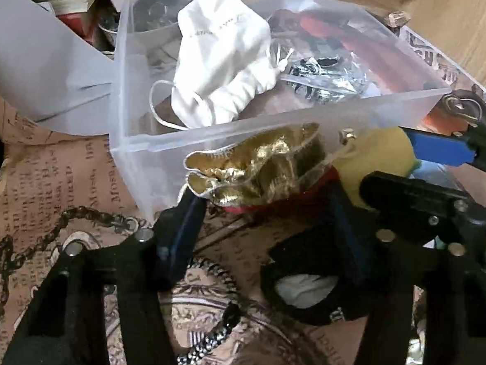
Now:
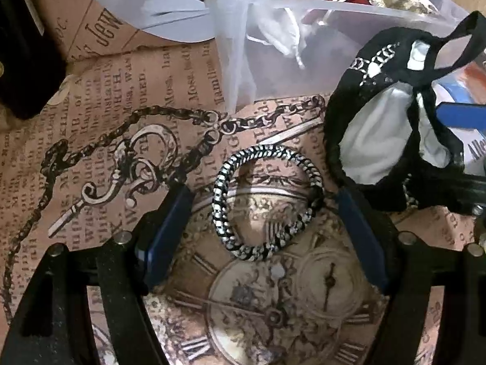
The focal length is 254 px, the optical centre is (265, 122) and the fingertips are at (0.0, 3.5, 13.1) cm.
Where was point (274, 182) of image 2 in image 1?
[195, 292]
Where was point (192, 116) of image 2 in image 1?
[113, 223]
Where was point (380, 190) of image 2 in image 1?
[308, 310]
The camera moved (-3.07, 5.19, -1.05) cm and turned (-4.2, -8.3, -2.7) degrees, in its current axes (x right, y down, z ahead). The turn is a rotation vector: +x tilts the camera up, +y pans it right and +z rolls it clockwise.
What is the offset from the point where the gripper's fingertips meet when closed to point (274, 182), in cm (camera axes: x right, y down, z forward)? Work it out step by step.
Same point in image 1: (195, 292)
Lens distortion: too large to triangulate
Depth by eye ≈ 13.5 cm
Right of the camera = (x − centre x) × depth / focal length = (274 − 265) × 13.5 / 254 = 0.5 cm
Down from the camera = (y − centre y) × depth / focal length = (182 − 122) × 13.5 / 254 = 3.2 cm
Offset = (right, down, depth) − fingertips = (0.5, 3.2, 13.5) − (0.0, 3.5, 13.1) = (0.5, -0.3, 0.4) cm
Between the fingers? yes
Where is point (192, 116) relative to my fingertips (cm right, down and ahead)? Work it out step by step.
Same point in image 1: (113, 223)
Lens distortion: too large to triangulate
Depth by eye ≈ 15.5 cm
Right of the camera = (x − centre x) × depth / focal length = (192 − 265) × 15.5 / 254 = -4.5 cm
Down from the camera = (y − centre y) × depth / focal length = (116 − 122) × 15.5 / 254 = -0.4 cm
Offset = (right, down, depth) − fingertips = (-4.5, -0.4, 15.5) − (0.0, 3.5, 13.1) = (-4.5, -3.9, 2.4) cm
Between the fingers? no
